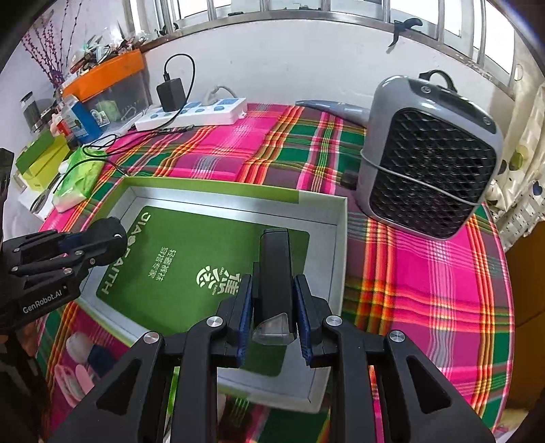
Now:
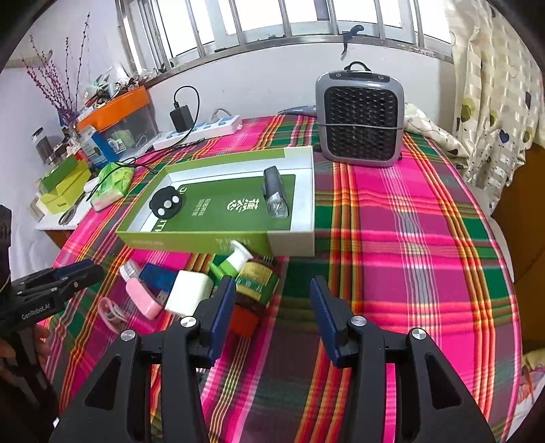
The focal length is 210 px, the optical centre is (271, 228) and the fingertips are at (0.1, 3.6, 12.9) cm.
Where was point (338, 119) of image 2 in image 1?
[403, 166]
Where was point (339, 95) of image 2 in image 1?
[421, 128]
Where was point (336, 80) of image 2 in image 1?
[419, 99]
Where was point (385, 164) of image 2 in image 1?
[439, 240]
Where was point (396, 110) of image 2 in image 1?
[488, 180]
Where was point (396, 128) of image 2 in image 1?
[476, 204]
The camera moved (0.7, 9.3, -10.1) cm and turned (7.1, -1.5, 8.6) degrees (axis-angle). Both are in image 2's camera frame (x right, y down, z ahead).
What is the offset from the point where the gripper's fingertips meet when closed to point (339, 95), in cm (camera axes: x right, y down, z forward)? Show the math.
In image 1: (421, 128)
Lens distortion: too large to triangulate
Depth by eye ≈ 20.4 cm
Right of the camera ≈ 8.1 cm
Down from the camera ≈ -16.0 cm
From the fingertips = (right, down, depth) − fingertips = (8.1, -16.0, 20.4) − (0.1, 3.6, 12.9) = (8.0, -19.6, 7.5) cm
If I closed now, would that point be between the fingertips? no
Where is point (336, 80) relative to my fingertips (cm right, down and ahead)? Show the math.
In image 1: (419, 99)
Lens distortion: too large to triangulate
Depth by eye ≈ 19.4 cm
Right of the camera ≈ 7.7 cm
Down from the camera ≈ -17.5 cm
From the fingertips = (right, down, depth) − fingertips = (7.7, -17.5, 19.4) − (0.1, 3.6, 12.9) = (7.6, -21.1, 6.5) cm
If I closed now, would that point be between the fingertips? no
